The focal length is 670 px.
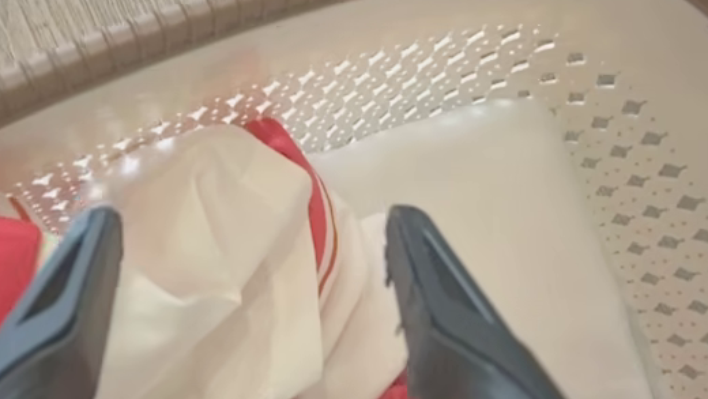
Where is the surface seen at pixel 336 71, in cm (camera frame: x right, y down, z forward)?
(-0.6, -3.9, 20.3)

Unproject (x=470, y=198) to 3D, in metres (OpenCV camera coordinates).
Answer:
(0.045, -0.001, 0.271)

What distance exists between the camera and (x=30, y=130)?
0.145m

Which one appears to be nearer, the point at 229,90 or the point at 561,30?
the point at 229,90

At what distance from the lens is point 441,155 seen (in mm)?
267

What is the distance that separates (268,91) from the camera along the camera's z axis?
196 millimetres

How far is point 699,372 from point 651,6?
5.46 inches

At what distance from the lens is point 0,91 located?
134 mm

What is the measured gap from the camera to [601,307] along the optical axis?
0.286m

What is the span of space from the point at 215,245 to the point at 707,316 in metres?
0.179

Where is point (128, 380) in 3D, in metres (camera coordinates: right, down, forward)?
(-0.057, 0.046, 0.167)

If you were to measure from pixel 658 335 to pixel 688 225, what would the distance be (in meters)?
0.053

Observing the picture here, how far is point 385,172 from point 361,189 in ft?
0.039

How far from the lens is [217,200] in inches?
7.26

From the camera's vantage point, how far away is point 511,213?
0.276 metres

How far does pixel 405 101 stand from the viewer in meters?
0.243

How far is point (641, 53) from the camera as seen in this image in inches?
8.73

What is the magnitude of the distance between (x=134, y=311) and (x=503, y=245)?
16.2 centimetres

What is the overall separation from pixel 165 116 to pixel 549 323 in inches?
7.16
